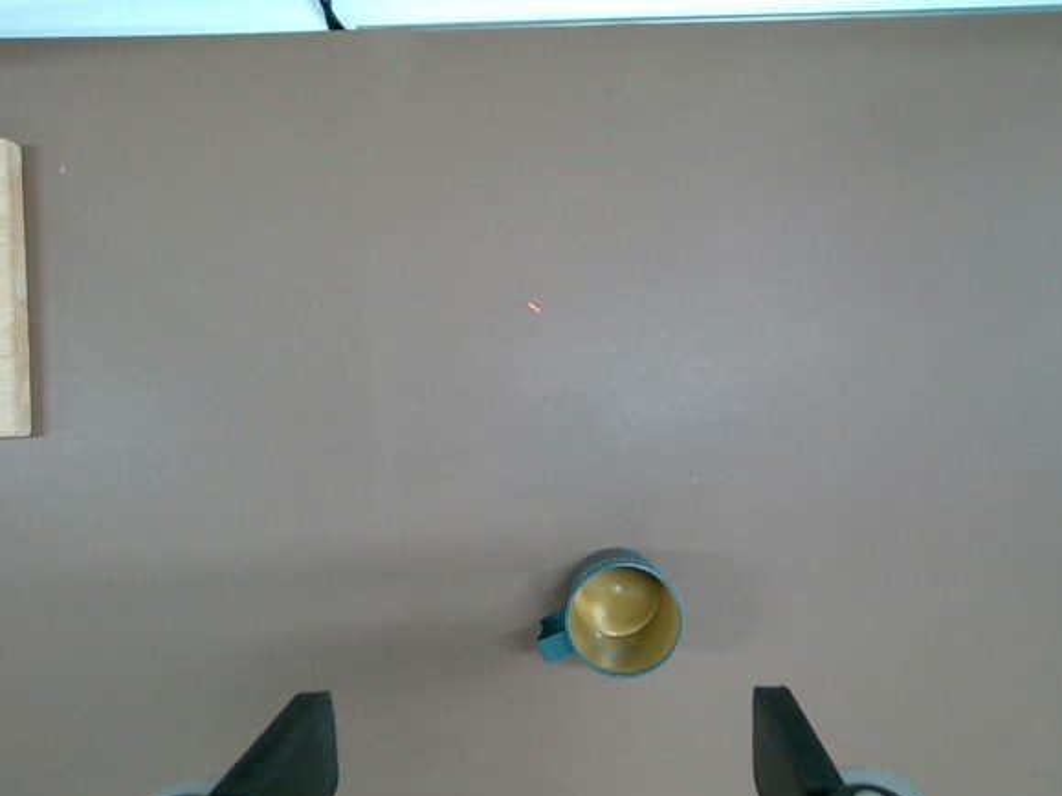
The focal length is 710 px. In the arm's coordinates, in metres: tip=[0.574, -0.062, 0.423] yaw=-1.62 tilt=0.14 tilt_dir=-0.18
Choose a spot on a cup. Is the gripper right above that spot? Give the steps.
Cup: at (620, 622)
Where the gripper would land: (564, 529)
Gap right in the picture ≈ 0.046 m
Gap up in the picture ≈ -0.075 m
Picture right, in the arm's axes = (cos(yaw), sin(yaw)) = (cos(-1.62), sin(-1.62)) = (-0.049, -0.999)
Picture up, in the arm's axes = (-sin(yaw), cos(yaw)) = (0.999, -0.049)
Move = gap right × picture right + gap up × picture up = 0.046 × (-0.049, -0.999) + (-0.075) × (0.999, -0.049) = (-0.077, -0.042) m
New position = tip + move = (0.574, -0.062) + (-0.077, -0.042) = (0.497, -0.104) m
Distance to move = √((-0.077)² + (-0.042)²) = 0.088 m
Lined up (within 0.02 m)? 0.088 ≥ 0.02, so no
